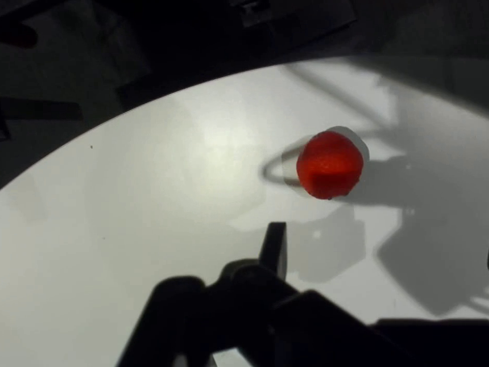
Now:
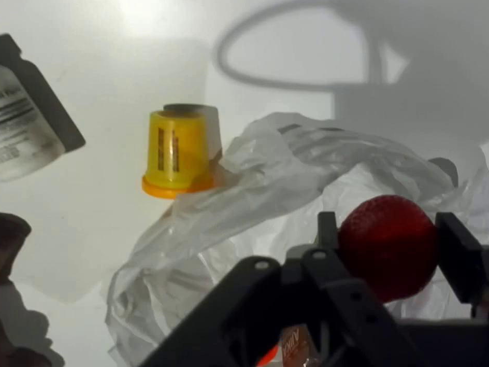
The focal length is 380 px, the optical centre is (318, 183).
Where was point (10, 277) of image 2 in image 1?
out of view
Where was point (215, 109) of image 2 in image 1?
out of view
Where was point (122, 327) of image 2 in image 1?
out of view
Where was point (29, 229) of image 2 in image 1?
out of view
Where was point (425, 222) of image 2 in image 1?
moved
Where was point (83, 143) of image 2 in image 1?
out of view
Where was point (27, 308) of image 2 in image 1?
out of view
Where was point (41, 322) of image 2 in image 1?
out of view
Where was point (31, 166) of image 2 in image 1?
out of view
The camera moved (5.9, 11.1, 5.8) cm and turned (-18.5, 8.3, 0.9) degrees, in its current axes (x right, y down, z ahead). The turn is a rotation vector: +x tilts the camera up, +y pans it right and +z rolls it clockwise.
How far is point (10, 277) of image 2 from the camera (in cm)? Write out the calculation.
In image 1: out of view, so can't triangulate
Estimated depth ≈ 33.4 cm
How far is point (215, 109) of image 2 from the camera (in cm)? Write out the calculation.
In image 1: out of view, so can't triangulate
Estimated depth ≈ 29.0 cm
